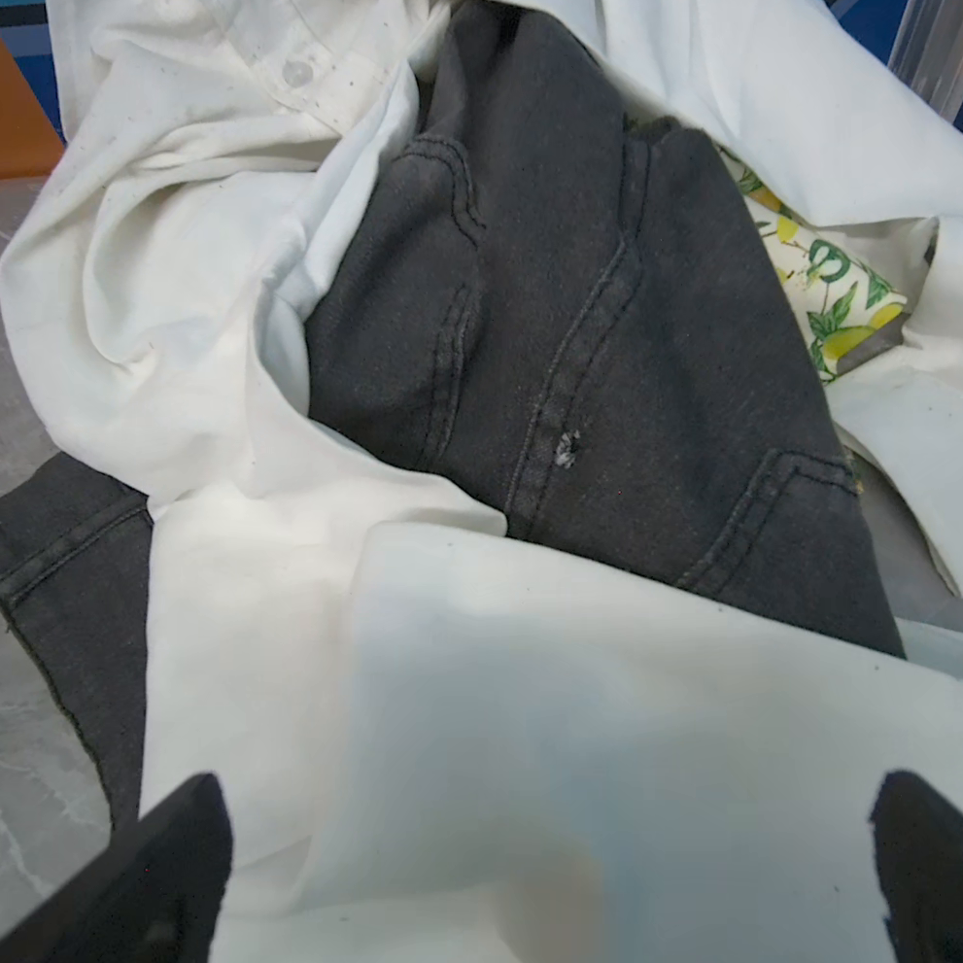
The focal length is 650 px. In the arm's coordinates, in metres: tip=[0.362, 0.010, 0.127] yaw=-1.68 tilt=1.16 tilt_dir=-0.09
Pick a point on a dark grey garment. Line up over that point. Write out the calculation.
Dark grey garment: pixel (555, 346)
Going straight down, the gripper lands at: (558, 903)
Gap right in the image: about 0.003 m
Gap up in the image: about 0.103 m
Image right, in the arm's axes = (cos(yaw), sin(yaw)) = (cos(-1.68), sin(-1.68)) = (-0.109, -0.994)
Image up, in the arm's axes = (-sin(yaw), cos(yaw)) = (0.994, -0.109)
Move = gap right * image right + gap up * image up = 0.003 * (-0.109, -0.994) + 0.103 * (0.994, -0.109) = (0.102, -0.014) m
New position = tip + move = (0.362, 0.010) + (0.102, -0.014) = (0.464, -0.004) m
Length of the move = sqrt(0.102^2 + (-0.014)^2) = 0.103 m
Lined up before the move (within 0.02 m)? 0.103 >= 0.02, so no
